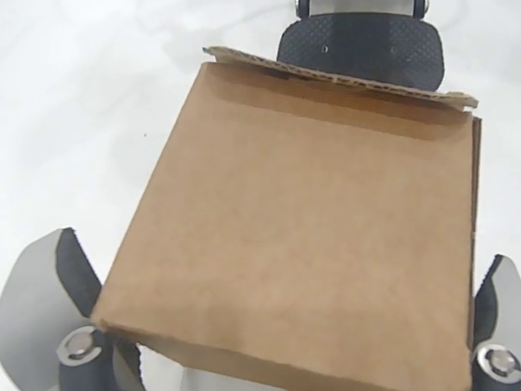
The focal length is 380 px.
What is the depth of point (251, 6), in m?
0.256
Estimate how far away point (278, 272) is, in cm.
8.6
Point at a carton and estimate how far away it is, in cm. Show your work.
Pixel: (307, 244)
Edges: (141, 197), (474, 263)
Size in pixels = sqrt((474 - 141)^2 + (263 - 197)^2) = 339 px
Real size: about 8.5 cm
Depth = focal length * real size / size in pixels = 380 * 8.5 / 339 = 9.5 cm
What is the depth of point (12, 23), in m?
0.245
